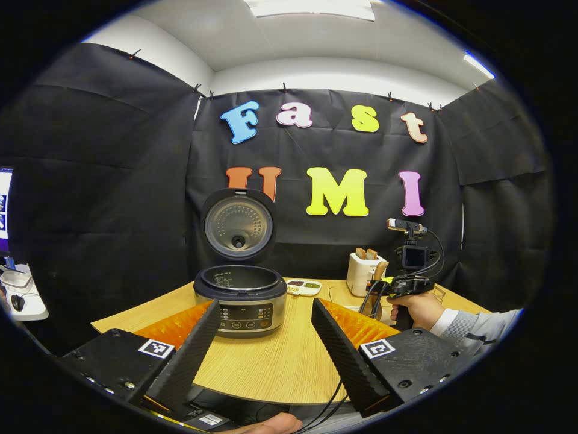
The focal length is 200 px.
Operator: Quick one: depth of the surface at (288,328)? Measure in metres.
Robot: 0.419 metres.
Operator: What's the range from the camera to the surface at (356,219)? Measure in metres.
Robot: 1.001 metres.
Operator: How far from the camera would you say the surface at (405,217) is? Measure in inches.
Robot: 38.0 inches.
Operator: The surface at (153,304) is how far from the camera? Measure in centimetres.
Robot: 42.1 centimetres.
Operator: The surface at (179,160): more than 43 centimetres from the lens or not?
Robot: Yes.
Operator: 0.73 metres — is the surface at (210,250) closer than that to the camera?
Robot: Yes.
